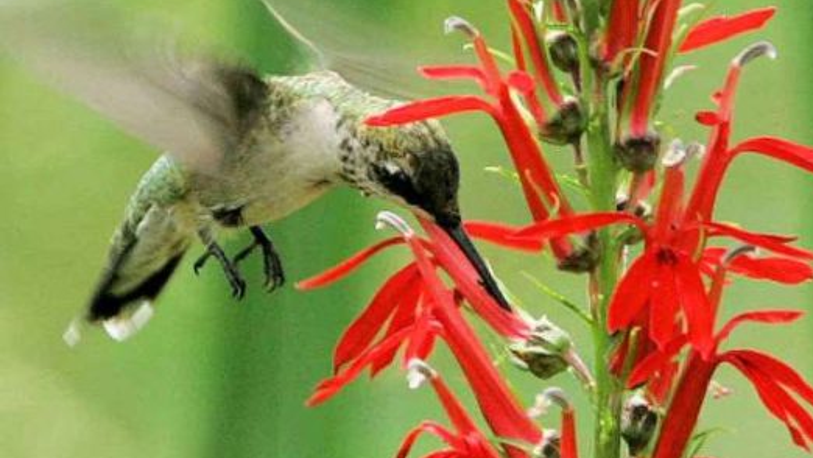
Question: How far off is the red cardinal flower located at <503, 119> from whoever took this picture, in cm? Roughly is fine. Number only.
Answer: 38

Question: What's the length of the vector from point <619, 67> to the hummingbird located at <265, 178>, in cm? Roughly is fine. Number only.
Answer: 9

Question: Could you estimate how far point <670, 164> is from the camera, in cm? Roughly is fine. Number only.
Answer: 37

Question: Can you measure point <615, 354> to point <670, 164>, in cm? Roughly is fine. Number only.
Answer: 3

